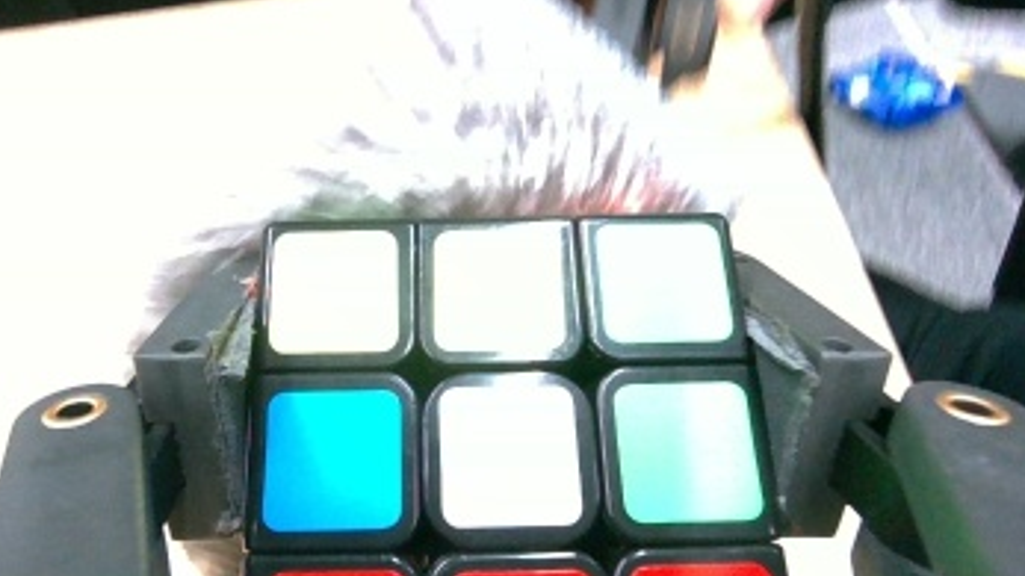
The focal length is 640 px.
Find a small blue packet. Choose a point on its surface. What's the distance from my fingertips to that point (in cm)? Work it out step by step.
Where the fingertips would meet: at (494, 313), depth ≈ 11.2 cm
Small blue packet: at (890, 87), depth ≈ 123.4 cm
Forward = object depth - fingertip depth = 123.4 - 11.2 = 112.2 cm
Right of the fingertips ≈ 87.0 cm
Down from the fingertips ≈ -41.9 cm
Total distance = sqrt(forward^2 + right^2 + down^2) = sqrt(112.2^2 + 87.0^2 + (-41.9)^2) = 148.0 cm
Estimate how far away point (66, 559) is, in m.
0.052
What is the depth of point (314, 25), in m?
0.418
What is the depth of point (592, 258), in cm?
8.7
